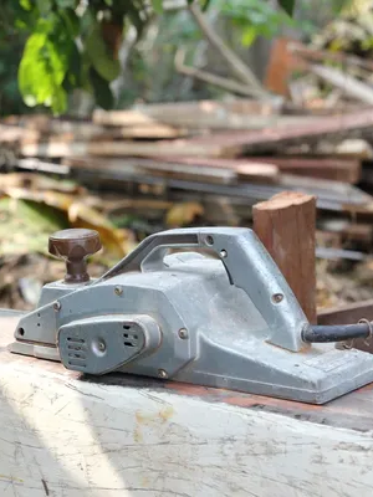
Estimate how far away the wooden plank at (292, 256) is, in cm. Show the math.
Opposite edges: (308, 194), (309, 322)
Real size ≈ 27.5 cm
Apparent size = √((309 - 308)² + (322 - 194)²) = 128 px
Focal length ≈ 920 px
Depth = focal length × real size / apparent size = 920 × 27.5 / 128 = 197.7 cm
